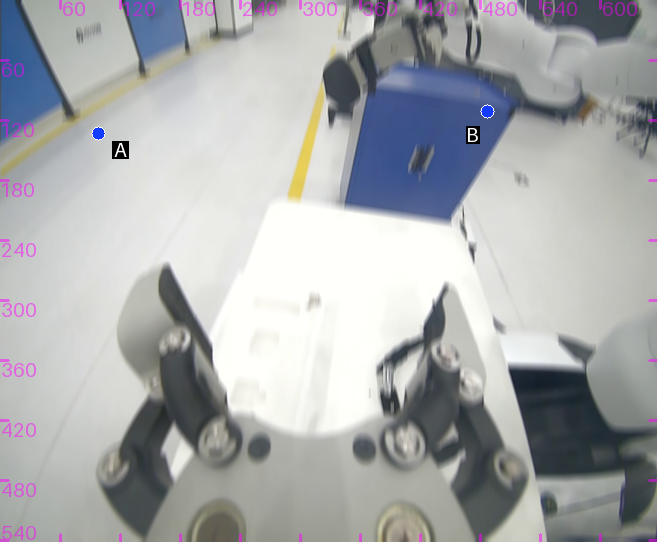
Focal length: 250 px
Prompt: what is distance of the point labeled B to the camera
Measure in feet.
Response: approx. 3.2 ft

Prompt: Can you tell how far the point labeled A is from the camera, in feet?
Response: approx. 7.1 ft

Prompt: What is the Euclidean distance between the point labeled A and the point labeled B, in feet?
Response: approx. 10.1 ft

